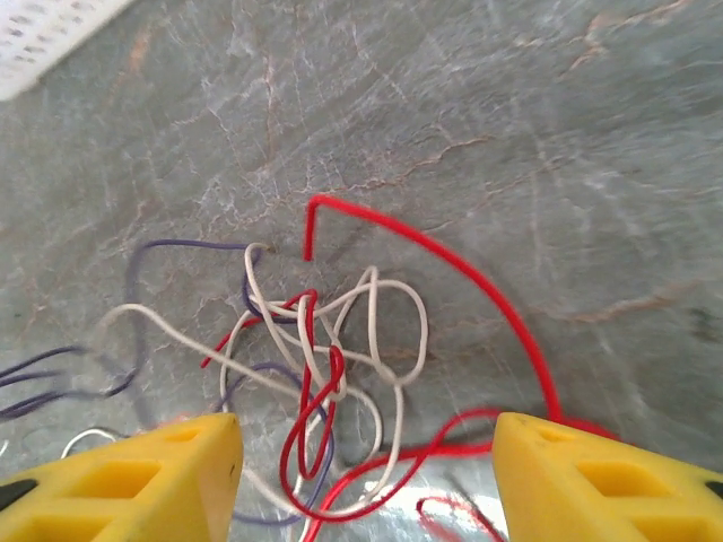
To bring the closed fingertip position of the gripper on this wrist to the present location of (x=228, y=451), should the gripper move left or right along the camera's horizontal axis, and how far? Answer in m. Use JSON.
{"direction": "left", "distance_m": 0.028}

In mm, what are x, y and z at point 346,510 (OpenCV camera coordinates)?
(-6, 80, 143)

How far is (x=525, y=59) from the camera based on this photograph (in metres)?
0.119

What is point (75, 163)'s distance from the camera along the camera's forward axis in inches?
8.95

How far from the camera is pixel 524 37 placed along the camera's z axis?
12.0cm

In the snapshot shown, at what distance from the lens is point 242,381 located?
16.8 cm

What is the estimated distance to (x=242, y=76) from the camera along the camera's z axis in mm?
171

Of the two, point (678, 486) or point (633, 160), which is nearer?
point (678, 486)

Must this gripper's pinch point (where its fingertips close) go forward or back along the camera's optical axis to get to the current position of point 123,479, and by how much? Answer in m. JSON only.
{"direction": "back", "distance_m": 0.021}

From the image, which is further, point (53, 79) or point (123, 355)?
point (53, 79)

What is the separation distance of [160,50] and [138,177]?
5.8 cm

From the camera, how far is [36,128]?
0.248 metres

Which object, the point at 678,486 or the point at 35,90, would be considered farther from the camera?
the point at 35,90

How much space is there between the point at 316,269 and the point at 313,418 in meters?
0.051

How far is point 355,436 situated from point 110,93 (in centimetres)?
19.8

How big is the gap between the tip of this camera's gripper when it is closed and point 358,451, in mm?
55

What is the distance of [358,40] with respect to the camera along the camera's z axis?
0.477 ft

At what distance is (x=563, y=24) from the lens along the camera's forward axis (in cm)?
11.5

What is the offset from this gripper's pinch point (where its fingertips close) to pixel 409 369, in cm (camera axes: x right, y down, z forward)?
(1.3, -0.4, 4.1)

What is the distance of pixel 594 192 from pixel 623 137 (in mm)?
15

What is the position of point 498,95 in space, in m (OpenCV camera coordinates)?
(0.037, -0.048, 0.123)

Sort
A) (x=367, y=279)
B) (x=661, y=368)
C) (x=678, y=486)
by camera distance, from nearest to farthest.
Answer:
1. (x=678, y=486)
2. (x=661, y=368)
3. (x=367, y=279)

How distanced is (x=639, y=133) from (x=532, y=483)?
0.280ft

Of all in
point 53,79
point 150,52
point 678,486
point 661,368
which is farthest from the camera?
point 53,79

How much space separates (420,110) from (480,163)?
0.026 m

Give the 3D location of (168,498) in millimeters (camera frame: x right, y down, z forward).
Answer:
(-28, 33, 63)

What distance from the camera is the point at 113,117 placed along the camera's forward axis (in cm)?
21.2
